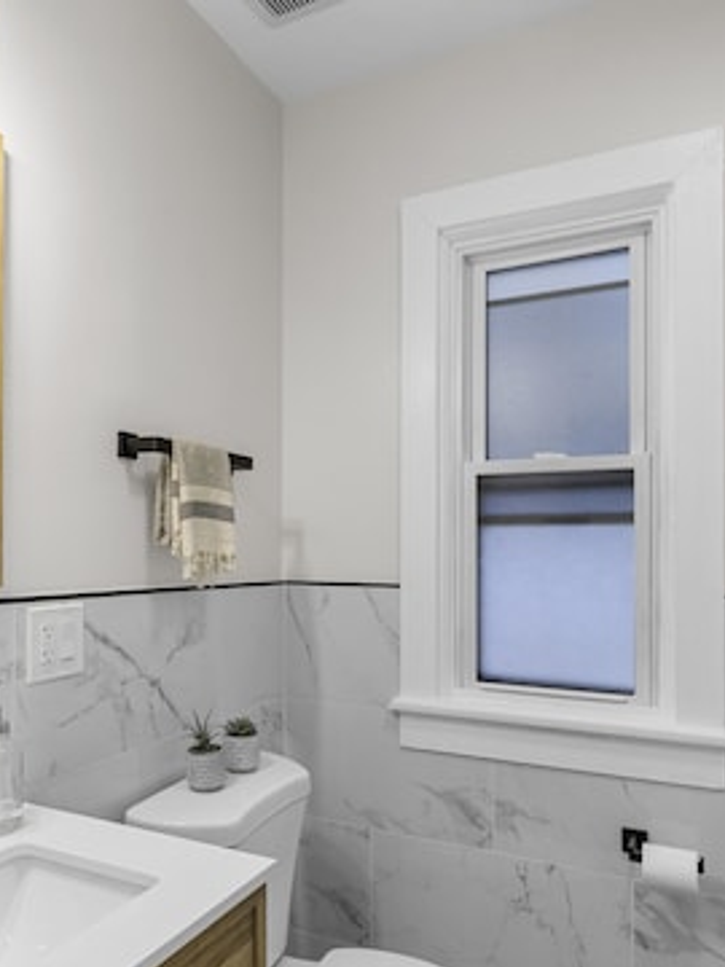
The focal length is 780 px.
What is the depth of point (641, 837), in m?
1.698
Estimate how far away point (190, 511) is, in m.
1.622
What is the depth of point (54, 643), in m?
1.394
